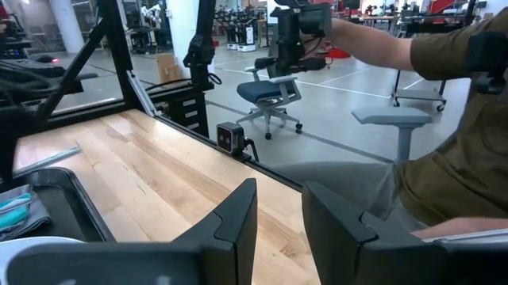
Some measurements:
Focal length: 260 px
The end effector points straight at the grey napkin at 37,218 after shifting 27.7 centimeters left and 13.5 centimeters down.
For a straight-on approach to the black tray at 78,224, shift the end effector 22.9 centimeters left and 14.3 centimeters down.
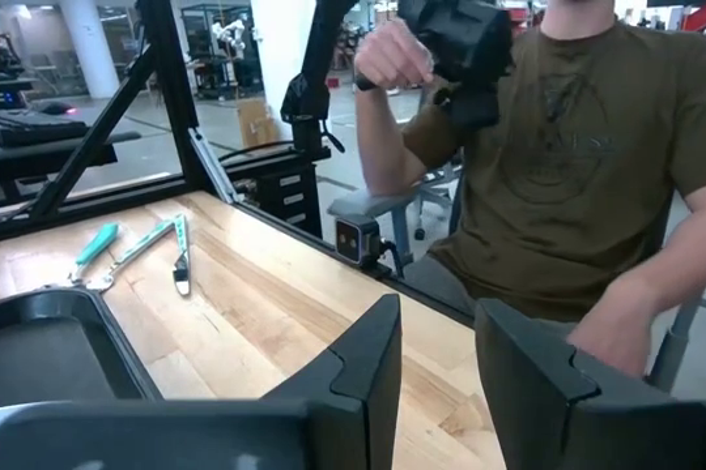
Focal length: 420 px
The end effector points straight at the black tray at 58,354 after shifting 29.0 centimeters left and 15.0 centimeters down.
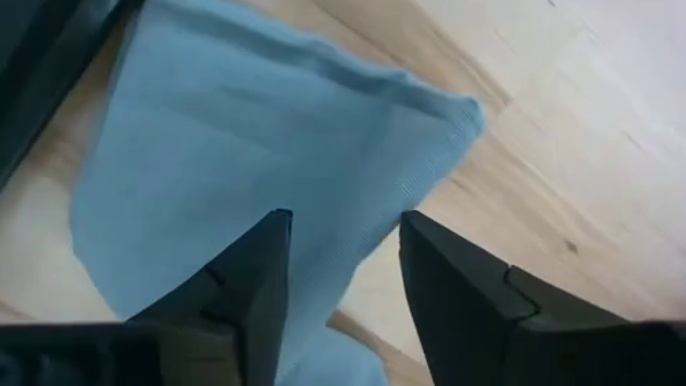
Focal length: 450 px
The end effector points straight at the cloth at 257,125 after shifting 2.7 centimeters left and 1.8 centimeters up.
